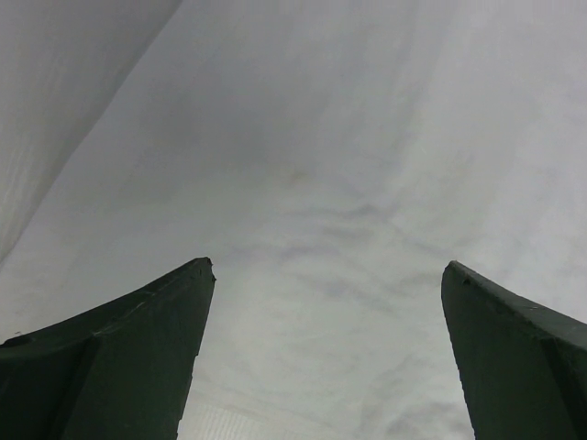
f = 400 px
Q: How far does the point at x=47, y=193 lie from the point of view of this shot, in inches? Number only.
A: 6.7
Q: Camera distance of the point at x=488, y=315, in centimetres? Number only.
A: 10.1
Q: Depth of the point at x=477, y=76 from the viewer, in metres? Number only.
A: 0.212
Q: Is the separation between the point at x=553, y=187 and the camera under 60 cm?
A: yep
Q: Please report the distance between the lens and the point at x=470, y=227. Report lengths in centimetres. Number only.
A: 24.1
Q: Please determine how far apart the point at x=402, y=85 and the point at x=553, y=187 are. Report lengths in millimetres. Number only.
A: 138
